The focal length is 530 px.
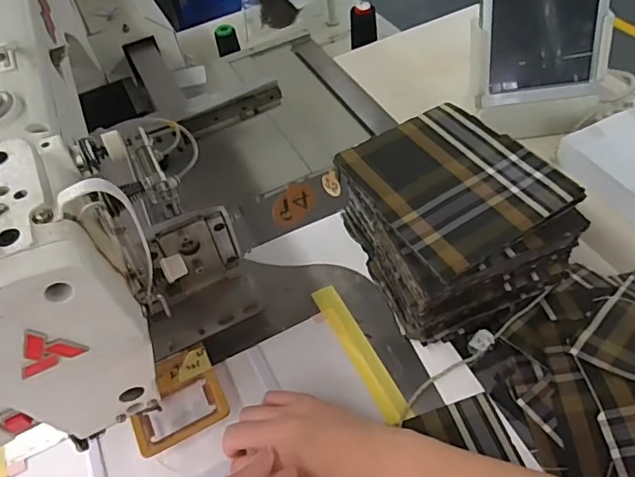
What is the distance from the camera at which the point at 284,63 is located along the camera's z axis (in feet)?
2.73

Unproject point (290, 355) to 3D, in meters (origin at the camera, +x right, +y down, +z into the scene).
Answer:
(-0.026, 0.112, 0.502)

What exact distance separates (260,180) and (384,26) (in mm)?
600

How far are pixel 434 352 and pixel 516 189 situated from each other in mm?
167

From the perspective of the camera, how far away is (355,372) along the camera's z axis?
1.595ft

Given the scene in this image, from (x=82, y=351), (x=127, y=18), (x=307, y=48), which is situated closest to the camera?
(x=82, y=351)

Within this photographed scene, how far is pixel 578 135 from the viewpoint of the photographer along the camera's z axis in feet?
2.06

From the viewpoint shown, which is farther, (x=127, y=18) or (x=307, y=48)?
(x=307, y=48)

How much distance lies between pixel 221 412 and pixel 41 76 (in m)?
0.31

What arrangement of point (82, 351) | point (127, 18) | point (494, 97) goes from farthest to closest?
point (127, 18) > point (494, 97) > point (82, 351)

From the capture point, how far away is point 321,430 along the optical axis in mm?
386

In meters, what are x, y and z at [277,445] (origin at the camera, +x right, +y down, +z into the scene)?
(-0.029, 0.150, 0.381)

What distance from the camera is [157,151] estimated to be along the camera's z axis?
2.109ft

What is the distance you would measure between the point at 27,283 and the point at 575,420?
41.2 cm

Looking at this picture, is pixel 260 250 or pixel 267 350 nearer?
pixel 267 350

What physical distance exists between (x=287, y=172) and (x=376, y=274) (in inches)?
8.26

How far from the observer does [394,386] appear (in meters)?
0.47

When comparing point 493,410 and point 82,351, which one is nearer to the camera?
point 82,351

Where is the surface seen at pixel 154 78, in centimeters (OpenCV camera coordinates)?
(-22.6, -22.2, 72.9)

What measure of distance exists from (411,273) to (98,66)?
613 millimetres

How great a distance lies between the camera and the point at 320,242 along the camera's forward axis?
0.58 metres

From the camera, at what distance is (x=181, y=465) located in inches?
17.76

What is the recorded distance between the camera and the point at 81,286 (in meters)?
0.28
